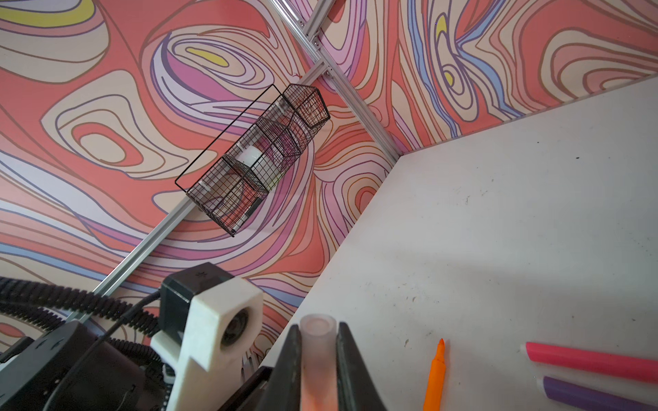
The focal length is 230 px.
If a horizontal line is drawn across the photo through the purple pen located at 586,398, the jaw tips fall above it.
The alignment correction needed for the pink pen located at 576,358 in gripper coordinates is 224mm right and 110mm down.
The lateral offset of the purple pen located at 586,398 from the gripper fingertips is 212mm right.
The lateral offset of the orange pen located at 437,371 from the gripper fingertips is 143mm right.
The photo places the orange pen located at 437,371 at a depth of 265mm.
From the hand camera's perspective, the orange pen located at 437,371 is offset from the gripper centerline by 193mm down.
